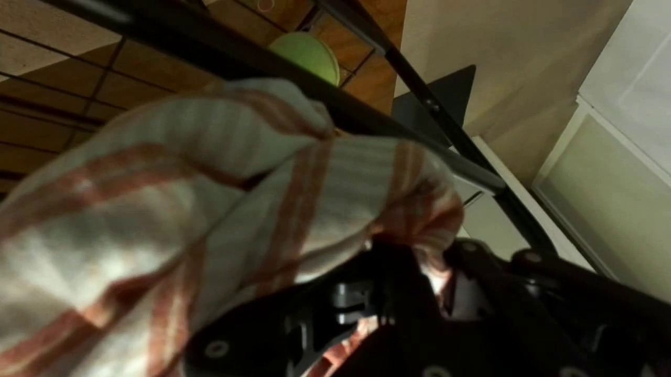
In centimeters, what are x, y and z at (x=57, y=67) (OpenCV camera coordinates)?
(-28.6, -12.6, 39.3)

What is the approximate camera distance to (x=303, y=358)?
10.1cm

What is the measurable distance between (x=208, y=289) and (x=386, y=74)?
0.559 metres

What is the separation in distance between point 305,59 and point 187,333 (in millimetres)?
237

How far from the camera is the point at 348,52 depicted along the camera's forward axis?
535mm

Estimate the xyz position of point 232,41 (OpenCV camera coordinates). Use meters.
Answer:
(-0.031, -0.043, 0.111)

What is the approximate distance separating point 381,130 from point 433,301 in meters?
0.087

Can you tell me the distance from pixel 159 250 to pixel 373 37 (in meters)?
0.289

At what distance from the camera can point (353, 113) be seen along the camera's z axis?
15.0cm

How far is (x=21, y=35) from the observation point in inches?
14.13

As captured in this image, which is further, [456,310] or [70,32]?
[70,32]

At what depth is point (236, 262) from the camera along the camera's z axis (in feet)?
0.310

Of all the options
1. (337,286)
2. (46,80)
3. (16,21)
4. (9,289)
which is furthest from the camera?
(46,80)

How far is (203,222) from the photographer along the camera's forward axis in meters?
0.098

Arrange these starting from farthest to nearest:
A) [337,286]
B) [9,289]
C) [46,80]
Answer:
[46,80] → [337,286] → [9,289]

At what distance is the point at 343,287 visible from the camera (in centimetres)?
11.5

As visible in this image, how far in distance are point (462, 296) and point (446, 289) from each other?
0.050 ft

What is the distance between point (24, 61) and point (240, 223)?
0.417 meters

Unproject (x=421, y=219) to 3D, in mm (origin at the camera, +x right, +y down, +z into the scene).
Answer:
(27, 9, 123)

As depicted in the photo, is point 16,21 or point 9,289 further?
point 16,21

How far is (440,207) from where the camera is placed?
0.124m

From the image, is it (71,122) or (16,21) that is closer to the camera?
(16,21)

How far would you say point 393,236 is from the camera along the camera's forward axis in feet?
0.401
